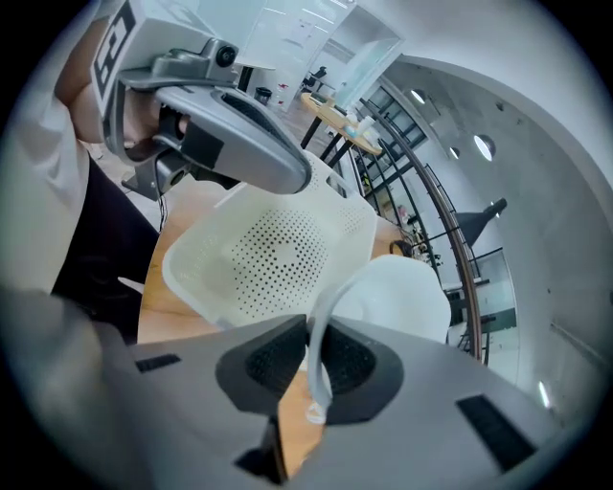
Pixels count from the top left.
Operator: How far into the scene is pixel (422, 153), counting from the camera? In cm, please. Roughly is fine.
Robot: It's 471 centimetres away.
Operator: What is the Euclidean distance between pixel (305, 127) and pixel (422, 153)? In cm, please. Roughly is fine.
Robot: Roughly 578 centimetres.
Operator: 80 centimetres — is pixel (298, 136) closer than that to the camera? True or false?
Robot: False.
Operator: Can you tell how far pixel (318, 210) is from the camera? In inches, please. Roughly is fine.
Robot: 16 inches, roughly.
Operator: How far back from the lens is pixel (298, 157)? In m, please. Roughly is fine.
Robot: Around 0.08 metres.
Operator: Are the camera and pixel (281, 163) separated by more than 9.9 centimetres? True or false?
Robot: False.
